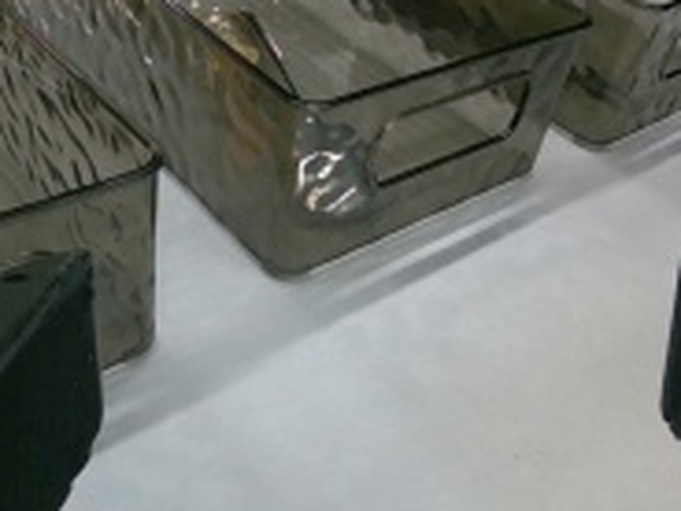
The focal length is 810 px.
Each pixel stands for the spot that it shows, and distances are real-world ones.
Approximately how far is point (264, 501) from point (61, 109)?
0.141m

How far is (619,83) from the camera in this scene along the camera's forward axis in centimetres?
37.4

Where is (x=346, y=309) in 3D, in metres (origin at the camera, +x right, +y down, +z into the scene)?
(0.002, 0.019, 0.293)

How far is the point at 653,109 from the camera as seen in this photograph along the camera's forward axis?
16.11 inches

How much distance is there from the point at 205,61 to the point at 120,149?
2.38 inches

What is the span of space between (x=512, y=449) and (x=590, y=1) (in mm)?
217

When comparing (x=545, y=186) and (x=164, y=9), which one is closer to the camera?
(x=164, y=9)

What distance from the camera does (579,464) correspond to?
25.5 centimetres

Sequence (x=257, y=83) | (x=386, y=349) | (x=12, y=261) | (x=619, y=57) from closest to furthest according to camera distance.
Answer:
1. (x=12, y=261)
2. (x=257, y=83)
3. (x=386, y=349)
4. (x=619, y=57)

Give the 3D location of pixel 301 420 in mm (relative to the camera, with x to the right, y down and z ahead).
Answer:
(-12, 52, 253)

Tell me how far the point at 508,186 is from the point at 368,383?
0.139 meters

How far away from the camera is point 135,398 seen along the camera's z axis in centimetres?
25.0

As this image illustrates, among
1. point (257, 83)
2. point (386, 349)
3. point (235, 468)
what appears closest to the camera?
point (235, 468)

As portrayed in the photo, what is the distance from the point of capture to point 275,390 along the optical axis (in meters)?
0.261

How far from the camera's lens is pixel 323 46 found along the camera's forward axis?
1.439 feet

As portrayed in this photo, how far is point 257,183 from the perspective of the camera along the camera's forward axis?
28.2 cm

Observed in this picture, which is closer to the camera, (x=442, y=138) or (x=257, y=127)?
(x=257, y=127)

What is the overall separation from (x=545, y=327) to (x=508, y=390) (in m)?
0.037

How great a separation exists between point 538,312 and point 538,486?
0.077m

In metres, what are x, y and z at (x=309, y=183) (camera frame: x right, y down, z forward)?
(-0.011, -0.024, 0.270)

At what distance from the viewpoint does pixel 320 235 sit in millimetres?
292

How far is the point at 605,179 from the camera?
1.246 ft

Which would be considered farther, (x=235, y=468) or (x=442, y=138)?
(x=442, y=138)
